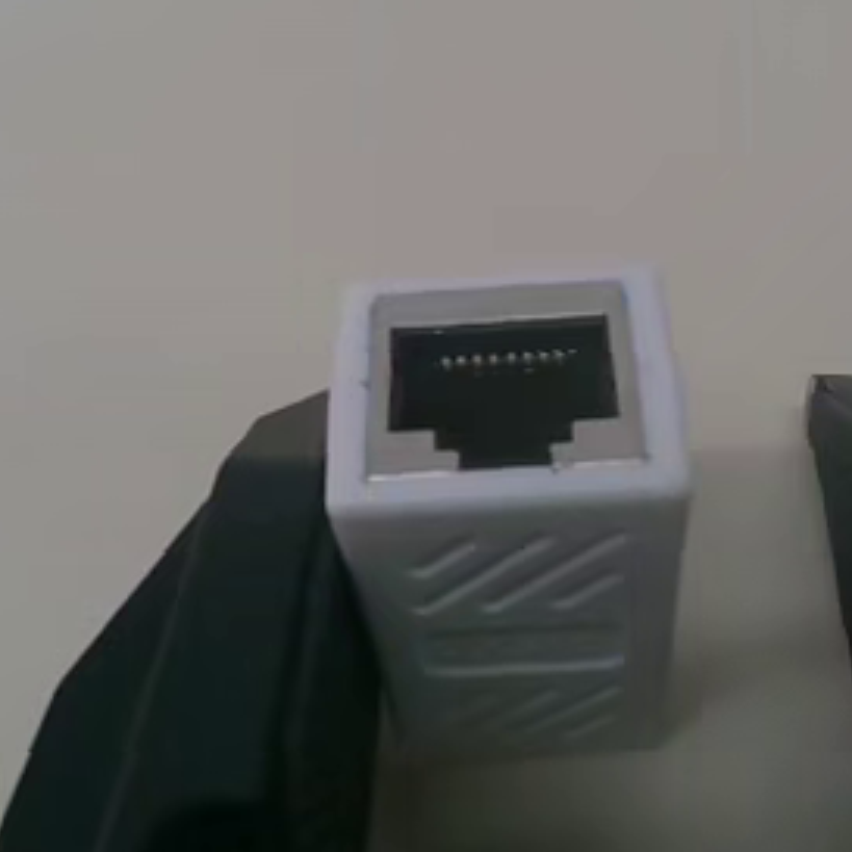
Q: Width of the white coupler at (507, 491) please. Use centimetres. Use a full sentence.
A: A grasp on the white coupler at (507, 491) requires a jaw opening of about 2.1 cm.
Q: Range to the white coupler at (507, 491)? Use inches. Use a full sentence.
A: The estimated depth of the white coupler at (507, 491) from the camera is 2.8 in.
